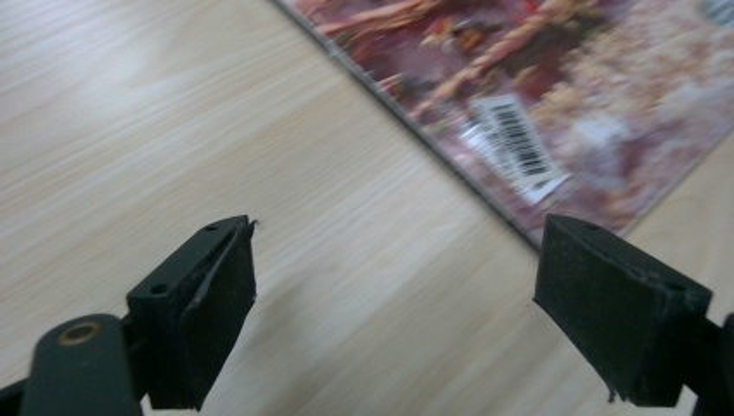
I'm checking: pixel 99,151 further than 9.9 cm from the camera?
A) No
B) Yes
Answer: B
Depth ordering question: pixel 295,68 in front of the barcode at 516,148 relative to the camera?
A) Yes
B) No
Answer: B
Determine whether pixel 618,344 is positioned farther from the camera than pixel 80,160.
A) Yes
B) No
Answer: B
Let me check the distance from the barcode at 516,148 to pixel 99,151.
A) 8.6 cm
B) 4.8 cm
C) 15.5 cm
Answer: C
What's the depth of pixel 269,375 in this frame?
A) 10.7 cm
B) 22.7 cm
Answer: A
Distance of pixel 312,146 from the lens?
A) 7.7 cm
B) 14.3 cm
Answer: B
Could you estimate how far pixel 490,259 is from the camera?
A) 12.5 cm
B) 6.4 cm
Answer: A
